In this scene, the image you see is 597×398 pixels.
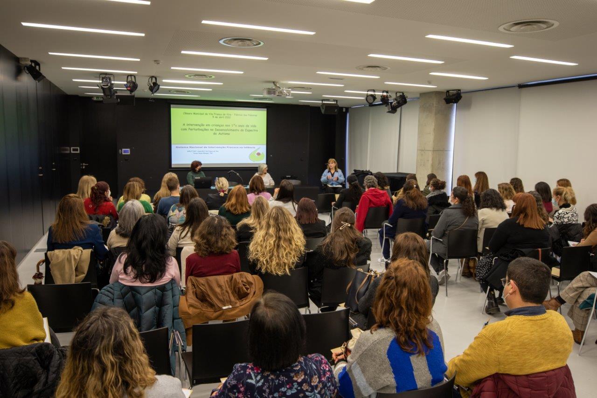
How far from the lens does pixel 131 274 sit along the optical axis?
298cm

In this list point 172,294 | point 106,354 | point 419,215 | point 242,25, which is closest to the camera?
point 106,354

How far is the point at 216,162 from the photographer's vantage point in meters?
14.8

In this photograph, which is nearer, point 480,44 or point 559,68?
point 480,44

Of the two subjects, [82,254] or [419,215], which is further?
[419,215]

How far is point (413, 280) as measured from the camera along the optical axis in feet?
6.64

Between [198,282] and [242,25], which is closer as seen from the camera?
[198,282]

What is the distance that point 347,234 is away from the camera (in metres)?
3.90

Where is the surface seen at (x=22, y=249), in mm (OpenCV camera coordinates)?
(-4301, 793, 6852)

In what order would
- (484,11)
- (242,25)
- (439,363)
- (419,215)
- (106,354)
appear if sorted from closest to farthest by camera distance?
(106,354)
(439,363)
(484,11)
(242,25)
(419,215)

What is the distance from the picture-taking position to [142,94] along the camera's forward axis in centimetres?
1326

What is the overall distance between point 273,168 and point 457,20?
39.1 feet

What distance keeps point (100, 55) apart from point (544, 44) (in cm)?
614

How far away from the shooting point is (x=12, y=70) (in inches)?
262

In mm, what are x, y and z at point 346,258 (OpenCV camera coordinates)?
(426, 527, 3879)

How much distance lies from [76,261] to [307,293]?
6.96ft

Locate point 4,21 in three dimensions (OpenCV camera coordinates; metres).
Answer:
(-3.12, -1.88, 4.66)

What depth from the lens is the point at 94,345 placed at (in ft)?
4.96

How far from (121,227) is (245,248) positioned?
1.24 m

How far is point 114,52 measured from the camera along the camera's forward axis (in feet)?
20.9

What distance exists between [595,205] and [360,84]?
6056 mm

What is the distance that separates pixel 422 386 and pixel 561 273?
11.7 feet

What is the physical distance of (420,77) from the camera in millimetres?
8508
